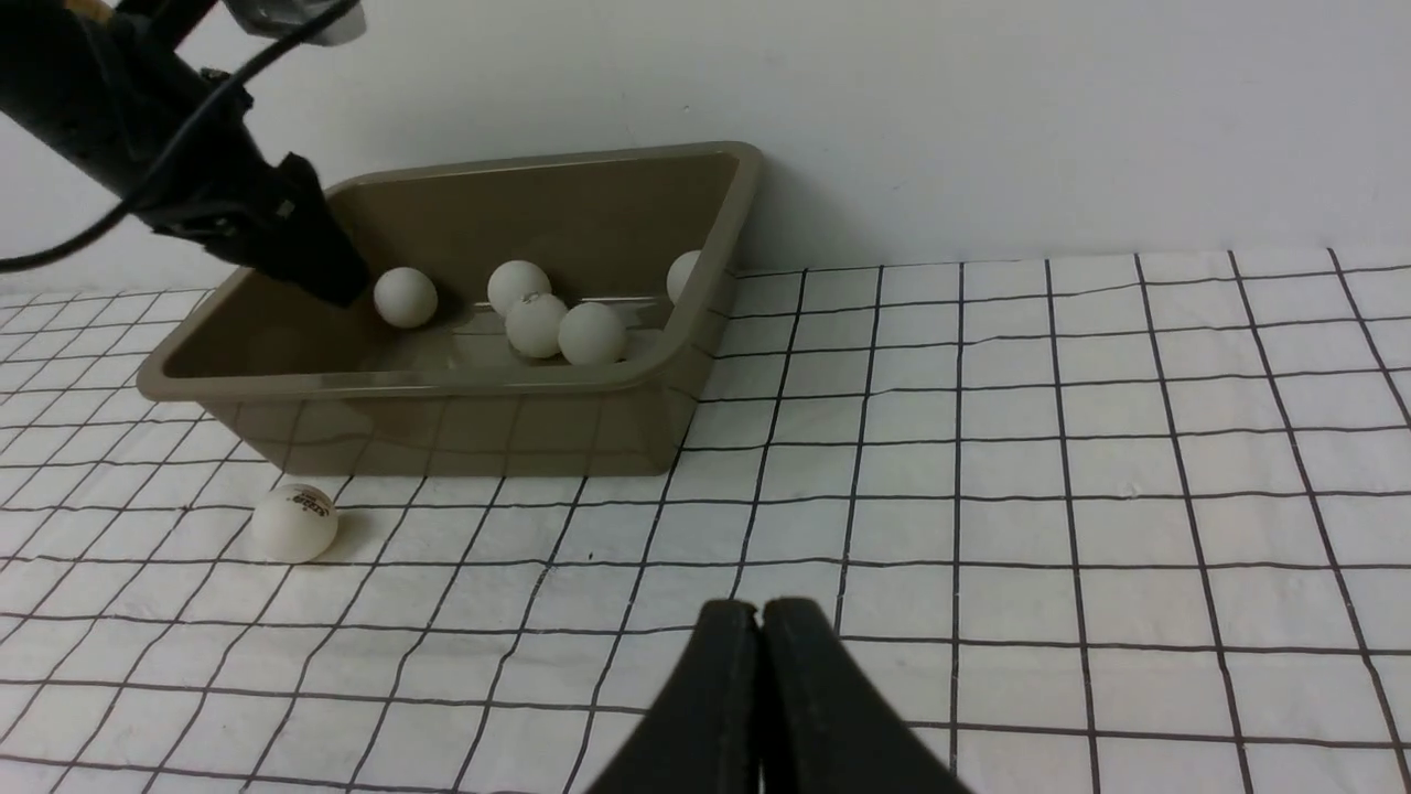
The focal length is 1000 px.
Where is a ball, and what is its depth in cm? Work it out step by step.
Location: (516, 279)
Opposite edges: (489, 298), (540, 270)
Apparent size = sqrt((540 - 489)^2 + (298 - 270)^2) = 58 px
True size ≈ 3.7 cm
Distance = focal length * true size / apparent size = 1000 * 3.7 / 58 = 63.8 cm
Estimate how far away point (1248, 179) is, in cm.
53.6
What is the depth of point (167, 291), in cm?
82.1
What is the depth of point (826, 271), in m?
0.633
